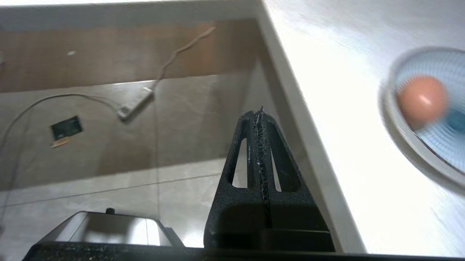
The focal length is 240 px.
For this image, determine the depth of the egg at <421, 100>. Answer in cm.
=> 25.1 centimeters.
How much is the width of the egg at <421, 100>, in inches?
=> Around 2.3 inches across.
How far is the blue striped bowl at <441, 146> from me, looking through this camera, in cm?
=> Around 24.1 centimeters.
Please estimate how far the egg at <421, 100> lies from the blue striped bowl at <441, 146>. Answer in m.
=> It's about 0.051 meters.
